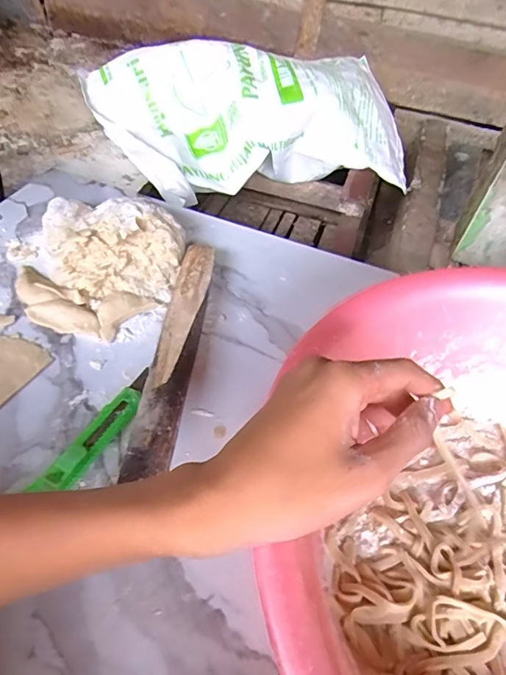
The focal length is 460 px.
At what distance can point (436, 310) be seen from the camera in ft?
1.283

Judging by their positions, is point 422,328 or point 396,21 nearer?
point 422,328

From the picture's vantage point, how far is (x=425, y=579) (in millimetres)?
324

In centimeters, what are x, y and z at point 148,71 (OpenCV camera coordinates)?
(-22.5, -57.0, 99.7)

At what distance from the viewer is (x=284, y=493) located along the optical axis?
0.693 ft

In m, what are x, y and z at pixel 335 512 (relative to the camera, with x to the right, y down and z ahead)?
(0.038, 0.080, 0.214)

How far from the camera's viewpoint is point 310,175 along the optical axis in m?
1.035

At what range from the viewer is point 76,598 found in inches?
12.05

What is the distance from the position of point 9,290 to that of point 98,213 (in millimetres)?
123

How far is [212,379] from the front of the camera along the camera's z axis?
1.396 ft

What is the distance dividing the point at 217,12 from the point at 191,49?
513 millimetres

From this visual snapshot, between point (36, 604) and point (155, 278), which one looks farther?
point (155, 278)

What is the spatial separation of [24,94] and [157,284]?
101.8 cm

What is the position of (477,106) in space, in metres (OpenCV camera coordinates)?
(0.667, -0.687, 1.379)

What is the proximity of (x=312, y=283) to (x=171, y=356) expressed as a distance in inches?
7.60

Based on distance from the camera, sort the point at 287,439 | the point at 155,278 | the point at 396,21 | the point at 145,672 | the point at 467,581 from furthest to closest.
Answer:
the point at 396,21 → the point at 155,278 → the point at 467,581 → the point at 145,672 → the point at 287,439

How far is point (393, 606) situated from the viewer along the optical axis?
30.7 cm

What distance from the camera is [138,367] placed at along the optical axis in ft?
1.401

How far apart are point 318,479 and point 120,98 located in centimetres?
103.1

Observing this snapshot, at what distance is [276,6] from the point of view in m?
1.354

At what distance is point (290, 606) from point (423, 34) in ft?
4.950

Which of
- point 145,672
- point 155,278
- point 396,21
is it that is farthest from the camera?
point 396,21

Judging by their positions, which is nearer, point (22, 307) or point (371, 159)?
point (22, 307)
